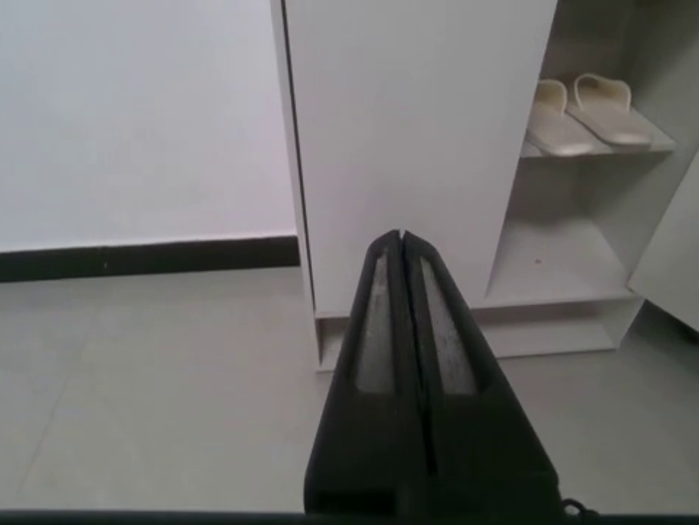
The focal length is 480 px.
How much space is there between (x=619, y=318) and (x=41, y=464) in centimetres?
96.0

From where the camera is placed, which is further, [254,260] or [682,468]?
[254,260]

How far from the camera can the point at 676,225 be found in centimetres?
64.5

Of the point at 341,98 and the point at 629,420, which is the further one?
the point at 629,420

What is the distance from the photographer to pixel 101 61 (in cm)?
72.5

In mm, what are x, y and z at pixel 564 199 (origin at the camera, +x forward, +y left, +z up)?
(888, -406, 121)

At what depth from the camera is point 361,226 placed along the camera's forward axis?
0.609 m

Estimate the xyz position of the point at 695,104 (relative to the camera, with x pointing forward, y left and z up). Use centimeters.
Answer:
(60.0, -45.0, 20.6)

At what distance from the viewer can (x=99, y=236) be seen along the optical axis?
91.5cm

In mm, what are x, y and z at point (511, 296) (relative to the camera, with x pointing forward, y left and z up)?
(740, -255, -54)

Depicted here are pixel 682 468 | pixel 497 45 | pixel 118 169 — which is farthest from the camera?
pixel 118 169

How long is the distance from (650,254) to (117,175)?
885 millimetres

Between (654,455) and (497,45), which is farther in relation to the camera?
(654,455)

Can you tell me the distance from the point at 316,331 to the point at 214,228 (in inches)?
13.19

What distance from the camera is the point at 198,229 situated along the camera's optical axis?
3.025ft

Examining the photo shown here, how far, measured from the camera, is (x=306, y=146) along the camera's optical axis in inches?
20.78

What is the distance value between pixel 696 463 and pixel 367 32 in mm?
773

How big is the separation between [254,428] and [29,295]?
54.4 cm

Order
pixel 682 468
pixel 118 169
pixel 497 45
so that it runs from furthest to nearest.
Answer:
pixel 118 169 → pixel 682 468 → pixel 497 45

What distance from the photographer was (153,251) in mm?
932

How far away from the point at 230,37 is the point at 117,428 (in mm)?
631

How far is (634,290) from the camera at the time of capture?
28.92 inches

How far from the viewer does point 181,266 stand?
3.140 feet
